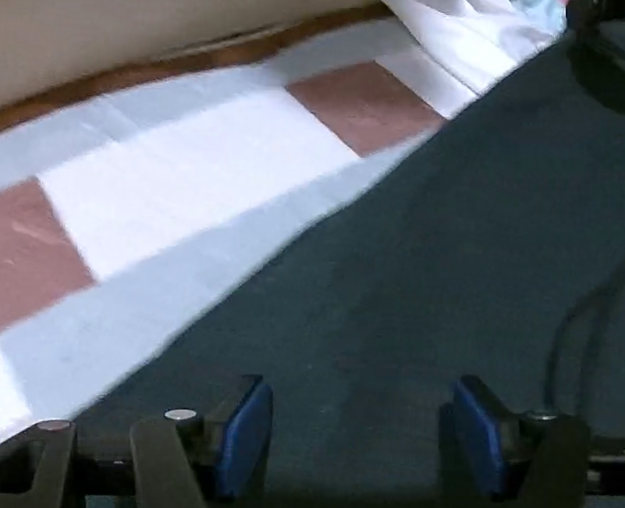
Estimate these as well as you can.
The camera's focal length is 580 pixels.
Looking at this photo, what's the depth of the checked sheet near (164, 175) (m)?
0.237 m
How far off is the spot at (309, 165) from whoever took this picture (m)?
0.259 m
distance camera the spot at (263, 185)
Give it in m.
0.245 m
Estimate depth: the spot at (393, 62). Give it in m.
0.323 m
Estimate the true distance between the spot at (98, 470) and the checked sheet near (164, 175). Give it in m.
0.163 m
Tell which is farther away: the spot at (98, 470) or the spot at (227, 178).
the spot at (227, 178)
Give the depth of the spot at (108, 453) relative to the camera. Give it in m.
0.093 m
